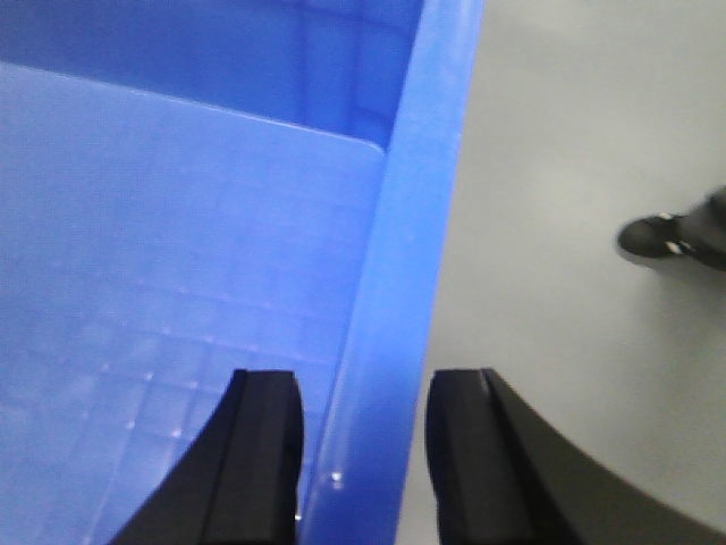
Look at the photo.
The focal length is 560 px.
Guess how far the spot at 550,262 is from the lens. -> roughly 1252 millimeters
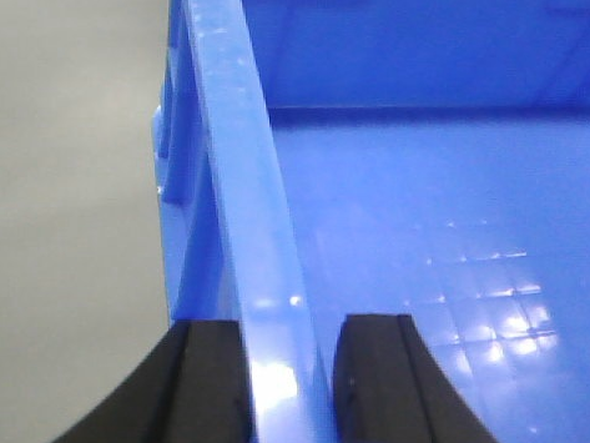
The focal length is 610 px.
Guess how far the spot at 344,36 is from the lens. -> roughly 333 millimeters
